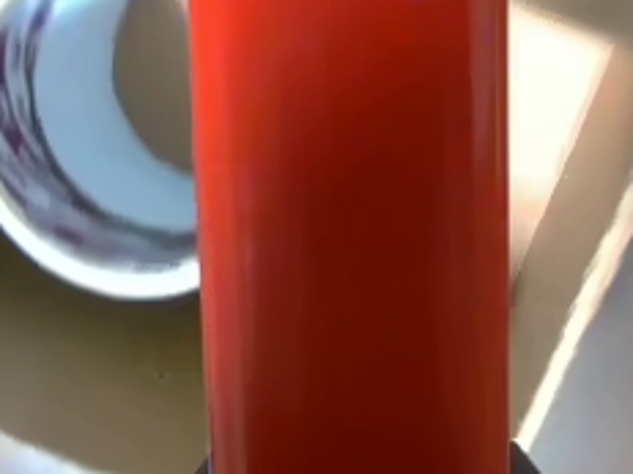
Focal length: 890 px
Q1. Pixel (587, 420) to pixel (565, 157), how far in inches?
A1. 3.6 in

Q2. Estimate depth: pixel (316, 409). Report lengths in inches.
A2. 2.6 in

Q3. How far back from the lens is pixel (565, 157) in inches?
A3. 10.7 in

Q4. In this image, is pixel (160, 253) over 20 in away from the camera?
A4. No

